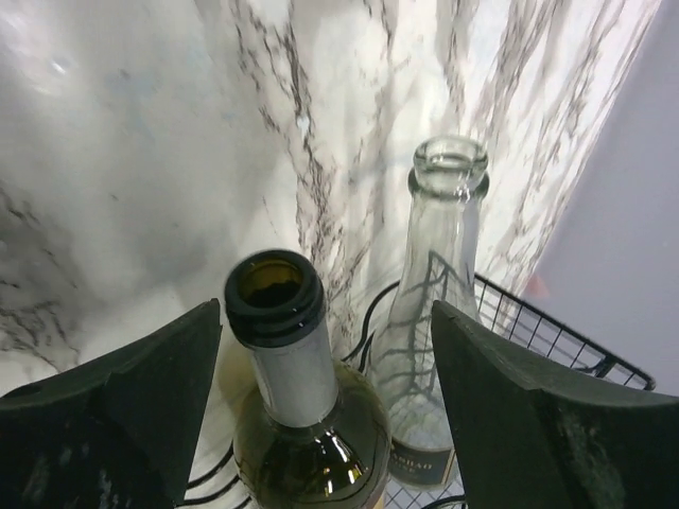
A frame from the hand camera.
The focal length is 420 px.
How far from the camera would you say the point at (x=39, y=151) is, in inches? 4.3in.
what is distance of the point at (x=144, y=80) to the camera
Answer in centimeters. 11.8cm.
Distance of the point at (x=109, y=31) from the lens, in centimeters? 10.6cm.
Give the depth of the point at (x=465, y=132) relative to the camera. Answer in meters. 0.250m.
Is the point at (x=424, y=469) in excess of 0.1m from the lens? Yes.
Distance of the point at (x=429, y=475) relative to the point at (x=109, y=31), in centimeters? 31.7cm.
